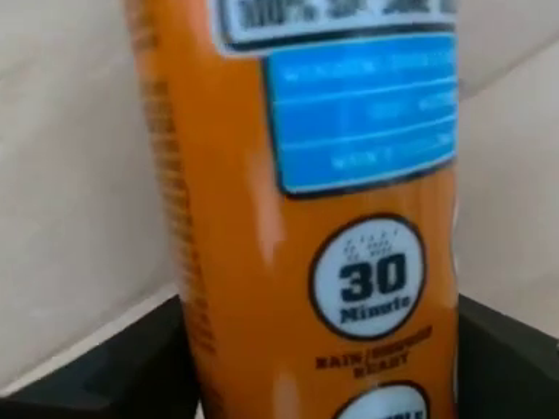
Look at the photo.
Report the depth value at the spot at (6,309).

approximately 120 millimetres

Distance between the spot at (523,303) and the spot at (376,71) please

approximately 85 millimetres

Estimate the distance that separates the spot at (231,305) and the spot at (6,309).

approximately 83 millimetres

